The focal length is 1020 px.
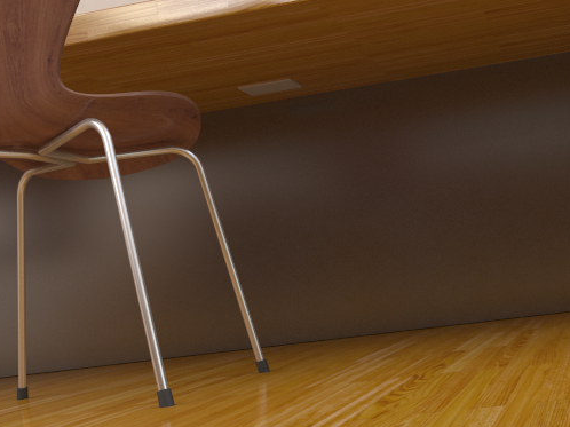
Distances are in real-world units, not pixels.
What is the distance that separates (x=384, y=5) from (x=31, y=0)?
595 mm

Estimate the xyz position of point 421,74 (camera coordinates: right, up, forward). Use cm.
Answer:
(30, 31, 224)

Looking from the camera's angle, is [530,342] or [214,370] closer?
[530,342]

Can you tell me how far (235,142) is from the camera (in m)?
2.37

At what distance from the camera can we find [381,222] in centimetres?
226

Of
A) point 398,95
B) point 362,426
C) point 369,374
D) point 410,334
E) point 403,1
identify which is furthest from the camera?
point 398,95

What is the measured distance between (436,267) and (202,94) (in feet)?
2.08

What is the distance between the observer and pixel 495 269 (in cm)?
218

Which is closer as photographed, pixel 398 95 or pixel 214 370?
pixel 214 370

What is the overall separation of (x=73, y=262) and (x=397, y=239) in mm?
791

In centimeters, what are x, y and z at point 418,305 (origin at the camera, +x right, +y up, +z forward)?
(30, -20, 223)

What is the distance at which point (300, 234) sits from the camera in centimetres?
232

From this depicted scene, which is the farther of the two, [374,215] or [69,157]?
[374,215]

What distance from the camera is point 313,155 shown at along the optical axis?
7.60ft

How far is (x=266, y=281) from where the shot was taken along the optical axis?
234 centimetres

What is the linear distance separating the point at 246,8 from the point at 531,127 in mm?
834

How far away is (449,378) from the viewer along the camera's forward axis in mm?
1083

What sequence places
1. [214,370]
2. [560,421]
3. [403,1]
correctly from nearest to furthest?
[560,421] < [403,1] < [214,370]

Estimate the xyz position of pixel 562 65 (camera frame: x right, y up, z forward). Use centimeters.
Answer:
(60, 32, 216)

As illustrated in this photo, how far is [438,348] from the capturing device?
1.56 m

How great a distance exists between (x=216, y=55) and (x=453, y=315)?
789 mm

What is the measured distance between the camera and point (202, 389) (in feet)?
4.50

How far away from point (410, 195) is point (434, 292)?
22cm
